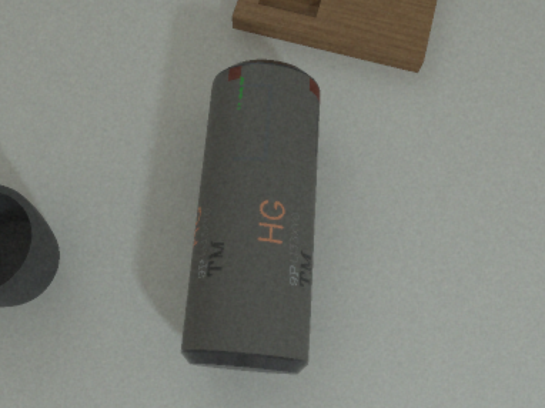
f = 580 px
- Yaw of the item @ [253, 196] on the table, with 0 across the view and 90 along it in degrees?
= 86
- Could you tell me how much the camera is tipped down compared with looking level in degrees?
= 73
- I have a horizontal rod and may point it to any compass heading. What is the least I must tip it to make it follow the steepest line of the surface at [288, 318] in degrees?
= 39
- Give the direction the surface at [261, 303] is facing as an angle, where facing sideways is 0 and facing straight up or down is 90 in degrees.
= 78
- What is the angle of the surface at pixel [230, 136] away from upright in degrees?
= 59
